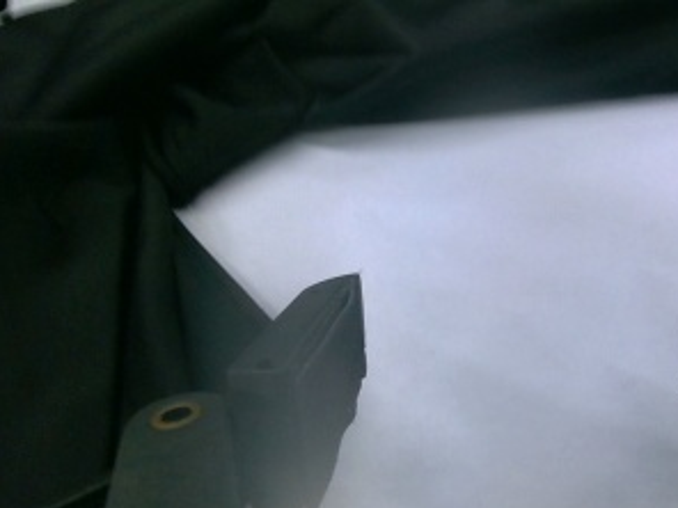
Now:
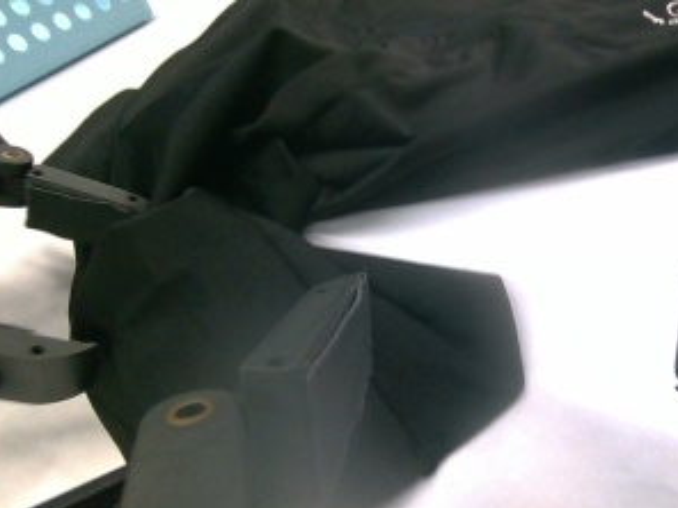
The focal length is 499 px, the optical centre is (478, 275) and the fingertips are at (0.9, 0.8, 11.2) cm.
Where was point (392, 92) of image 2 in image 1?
[401, 0]
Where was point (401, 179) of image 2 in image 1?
[405, 91]
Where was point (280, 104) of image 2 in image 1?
[280, 1]
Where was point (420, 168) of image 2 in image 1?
[425, 80]
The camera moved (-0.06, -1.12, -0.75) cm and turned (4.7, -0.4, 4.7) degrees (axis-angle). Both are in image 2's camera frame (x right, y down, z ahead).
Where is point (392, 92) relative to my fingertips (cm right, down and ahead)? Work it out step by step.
Same point in image 1: (401, 0)
Lens distortion: small
Without the rotation = (401, 0) rotated by (-4.7, 0.4, -4.7) degrees = (388, 58)
Disparity in y = 58 - 92 = -34 px
Pixels from centre = 58 - 275 = -217 px
Depth = (focal length * move down - pixels from centre * move ahead) / disparity = (499 * (-1.12) - (-217) * (-0.75)) / (-34) = (-558.88 - 162.75) / (-34) = -721.63 / (-34) = 21.2 cm
Right of the camera = (x - centre x) * depth / focal length = (392 - 478) * 21.2 / 499 = -3.7 cm
Down from the camera = (y - centre y) * depth / focal length = (92 - 275) * 21.2 / 499 = -7.8 cm
From the fingertips = (right, down, depth) - fingertips = (-3.7, -7.8, 21.2) - (0.9, 0.8, 11.2) = (-4.6, -8.6, 10.0) cm
Between the fingers? no
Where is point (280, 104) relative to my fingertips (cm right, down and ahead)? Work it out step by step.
Same point in image 1: (280, 1)
Lens distortion: small
Without the rotation = (280, 1) rotated by (-4.7, 0.4, -4.7) degrees = (272, 69)
Disparity in y = 69 - 104 = -35 px
Pixels from centre = 69 - 275 = -206 px
Depth = (focal length * move down - pixels from centre * move ahead) / disparity = (499 * (-1.12) - (-206) * (-0.75)) / (-35) = (-558.88 - 154.5) / (-35) = -713.38 / (-35) = 20.4 cm
Right of the camera: about -8.2 cm
Down from the camera: about -7.1 cm
From the fingertips = (right, down, depth) - fingertips = (-8.2, -7.1, 20.4) - (0.9, 0.8, 11.2) = (-9.1, -7.9, 9.2) cm
Between the fingers? no
